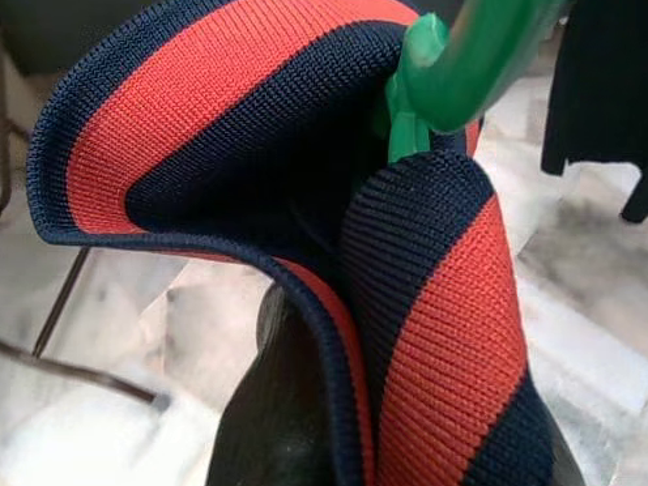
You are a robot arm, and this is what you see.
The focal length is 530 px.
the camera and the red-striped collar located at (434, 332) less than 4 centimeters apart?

no

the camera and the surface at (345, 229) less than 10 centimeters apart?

yes

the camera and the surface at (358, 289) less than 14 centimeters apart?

yes

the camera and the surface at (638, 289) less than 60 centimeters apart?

no

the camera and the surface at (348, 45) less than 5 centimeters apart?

no

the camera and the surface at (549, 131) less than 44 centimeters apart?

no

